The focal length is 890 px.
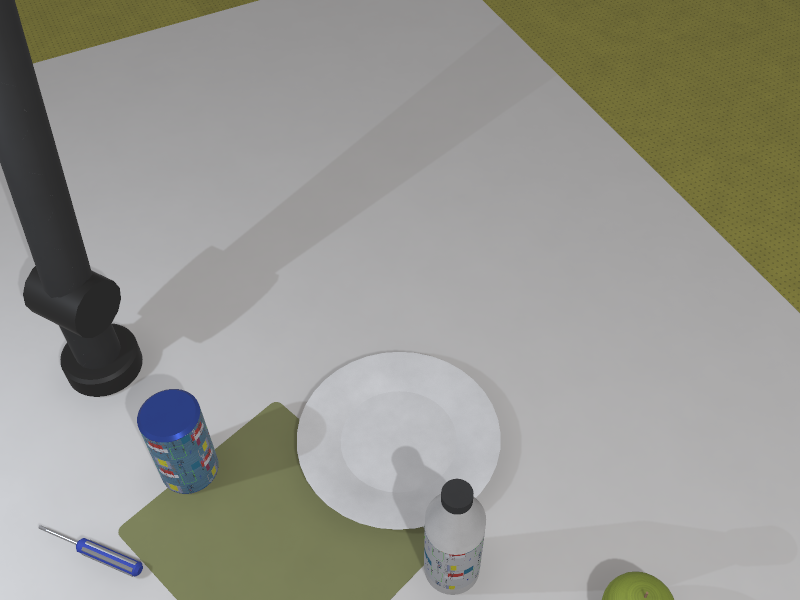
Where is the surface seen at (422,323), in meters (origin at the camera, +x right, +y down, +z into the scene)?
(0.029, 0.031, 1.165)

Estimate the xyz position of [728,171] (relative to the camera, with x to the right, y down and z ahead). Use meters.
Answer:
(0.908, -0.355, 2.470)

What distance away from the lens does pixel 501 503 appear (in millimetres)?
1001

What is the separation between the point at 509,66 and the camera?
1513mm

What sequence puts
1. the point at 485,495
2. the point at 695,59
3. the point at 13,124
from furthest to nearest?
the point at 695,59 > the point at 485,495 > the point at 13,124

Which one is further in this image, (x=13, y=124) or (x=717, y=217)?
(x=717, y=217)

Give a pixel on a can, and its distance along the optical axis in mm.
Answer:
(178,440), 925 mm

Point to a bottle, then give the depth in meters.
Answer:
(454, 538), 0.840 meters

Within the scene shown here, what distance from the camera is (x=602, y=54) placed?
2820 millimetres

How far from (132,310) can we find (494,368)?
1.586 ft

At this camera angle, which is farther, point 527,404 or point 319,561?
point 527,404

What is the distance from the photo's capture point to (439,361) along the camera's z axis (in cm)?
110.5

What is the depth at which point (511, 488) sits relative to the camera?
3.323 feet

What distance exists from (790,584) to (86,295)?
2.668ft

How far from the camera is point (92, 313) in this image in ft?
3.28

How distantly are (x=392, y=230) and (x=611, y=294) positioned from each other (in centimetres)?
31.7

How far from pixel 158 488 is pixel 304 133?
63.0cm

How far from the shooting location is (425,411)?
107.4 cm

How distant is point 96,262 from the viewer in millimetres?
1242
